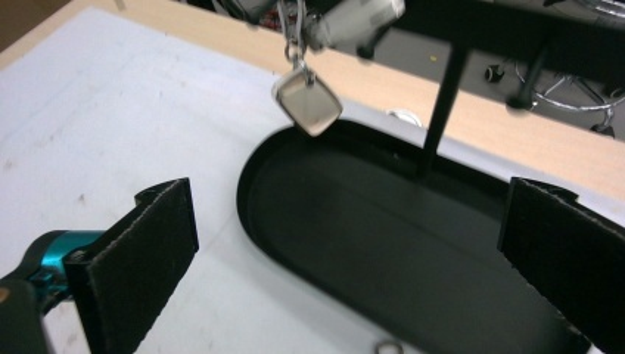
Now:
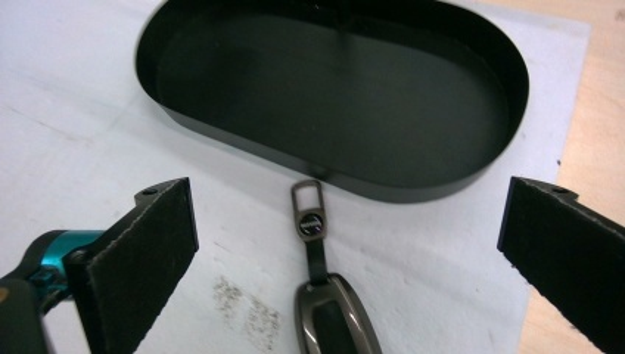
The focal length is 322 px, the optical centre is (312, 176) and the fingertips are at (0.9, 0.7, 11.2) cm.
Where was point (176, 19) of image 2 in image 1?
[269, 148]
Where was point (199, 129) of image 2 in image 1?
[285, 268]
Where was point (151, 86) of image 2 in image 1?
[243, 214]
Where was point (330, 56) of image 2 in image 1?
[408, 210]
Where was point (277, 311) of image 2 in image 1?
out of view
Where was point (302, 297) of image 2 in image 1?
out of view
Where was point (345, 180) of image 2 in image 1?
out of view
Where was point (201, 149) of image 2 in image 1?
[287, 289]
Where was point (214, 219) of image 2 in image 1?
out of view
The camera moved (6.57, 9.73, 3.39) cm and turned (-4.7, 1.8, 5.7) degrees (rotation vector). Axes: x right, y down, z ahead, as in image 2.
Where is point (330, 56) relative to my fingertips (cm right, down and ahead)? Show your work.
In image 1: (408, 210)
Lens distortion: small
With the camera's turn undone = (408, 210) rotated by (4.7, -1.8, -5.7) degrees = (398, 174)
Shift in y = 174 − 56 = 118 px
Pixels from centre = 174 − 176 = -2 px
Depth = (focal length × move down − pixels from centre × move ahead) / shift = (322 × 9.73 − (-2) × 3.39) / 118 = (3133.06 − (-6.78)) / 118 = 3139.84 / 118 = 26.6 cm
Right of the camera = (x − centre x) × depth / focal length = (330 − 312) × 26.6 / 322 = 1.5 cm
Down from the camera = (y − centre y) × depth / focal length = (56 − 176) × 26.6 / 322 = -9.9 cm
From the fingertips = (right, down, depth) − fingertips = (1.5, -9.9, 26.6) − (0.9, 0.7, 11.2) = (0.6, -10.6, 15.4) cm
Would closing now pinch that exact spot? no
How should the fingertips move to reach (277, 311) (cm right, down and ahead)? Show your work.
In image 1: out of view, so can't triangulate
Estimated depth ≈ 19.5 cm
Right of the camera = (x − centre x) × depth / focal length = (277 − 312) × 19.5 / 322 = -2.1 cm
Down from the camera = (y − centre y) × depth / focal length = (311 − 176) × 19.5 / 322 = 8.2 cm
From the fingertips = (right, down, depth) − fingertips = (-2.1, 8.2, 19.5) − (0.9, 0.7, 11.2) = (-3.0, 7.5, 8.3) cm
Would closing now pinch that exact spot? no
